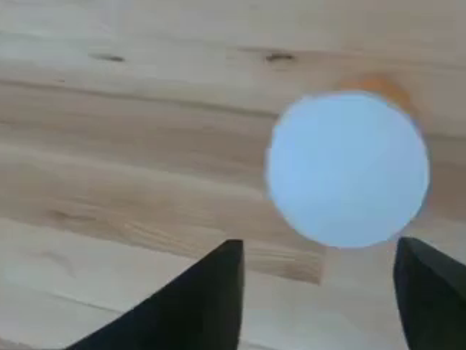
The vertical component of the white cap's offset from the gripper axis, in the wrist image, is 1.8 cm up.
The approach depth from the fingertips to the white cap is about 2.4 cm.
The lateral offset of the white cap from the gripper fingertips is 0.8 cm to the right.
